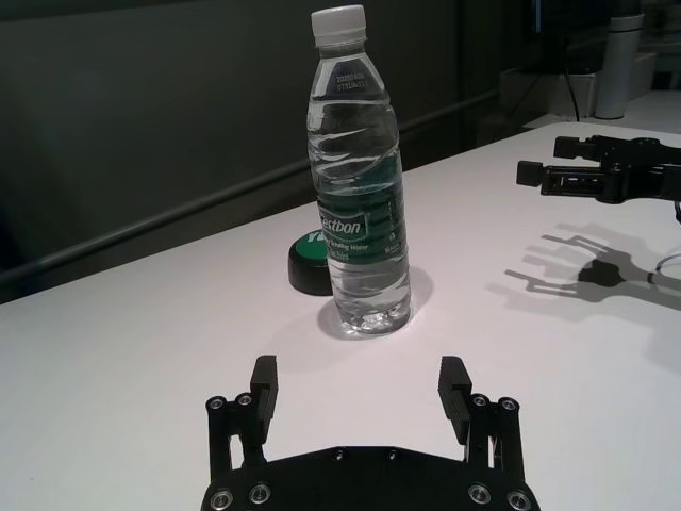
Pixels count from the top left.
the spot at pixel [412, 19] z-depth	96.6 centimeters
nearest pick (the spot at pixel [655, 152], the spot at pixel [644, 450])	The spot at pixel [644, 450]
further back: the spot at pixel [177, 213] or the spot at pixel [468, 362]	The spot at pixel [177, 213]
camera-to-spot at pixel [40, 208] distance	63.5 centimeters
distance camera to the spot at pixel [458, 88]	115.2 centimeters
